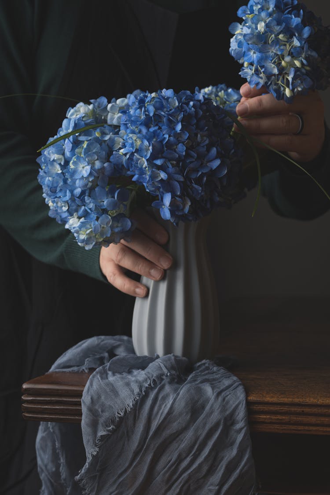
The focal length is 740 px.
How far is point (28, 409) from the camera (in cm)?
106.5
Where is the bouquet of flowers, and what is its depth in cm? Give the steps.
Position in the image: (141, 161)
Endpoints: (43, 192), (230, 133)
Span in pixels = √((230 − 43)² + (192 − 133)²) = 196 px
Actual span ≈ 26.6 cm
Depth = focal length × actual span / span in pixels = 740 × 26.6 / 196 = 100.4 cm
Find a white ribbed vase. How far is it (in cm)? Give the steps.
Position in the image: (180, 300)
Endpoints: (170, 353), (193, 222)
Span in pixels = √((193 − 170)² + (353 − 222)²) = 133 px
Actual span ≈ 20.0 cm
Depth = focal length × actual span / span in pixels = 740 × 20.0 / 133 = 111.3 cm
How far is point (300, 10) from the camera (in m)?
1.006
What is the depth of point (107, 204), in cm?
100.6
